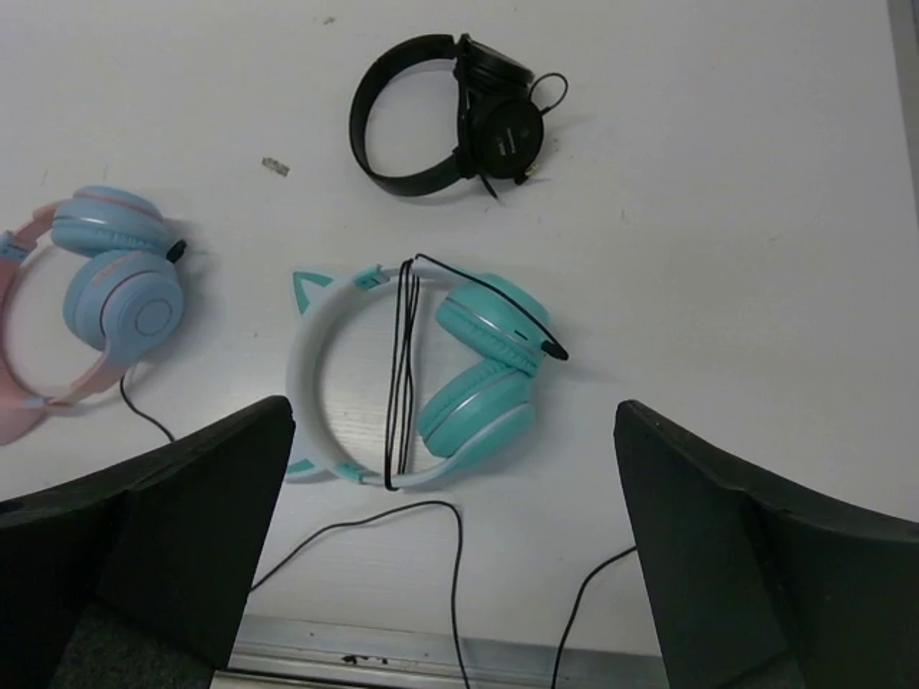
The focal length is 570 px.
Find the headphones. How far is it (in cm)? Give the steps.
Location: (498, 118)
Edges: (417, 196), (481, 45)
Apparent size = sqrt((481 - 417)^2 + (196 - 45)^2) = 164 px
Real size: about 13.5 cm
Depth = focal length * real size / apparent size = 570 * 13.5 / 164 = 46.9 cm
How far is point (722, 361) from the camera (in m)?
0.44
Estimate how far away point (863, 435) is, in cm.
41.7
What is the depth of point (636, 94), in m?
0.51
